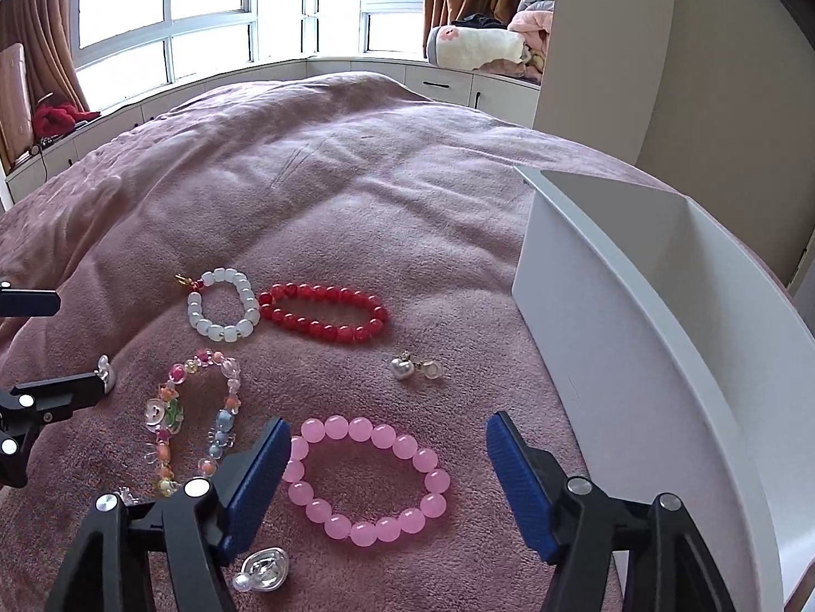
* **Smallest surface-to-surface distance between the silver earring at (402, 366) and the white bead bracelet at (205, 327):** 9 cm
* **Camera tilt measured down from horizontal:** 47 deg
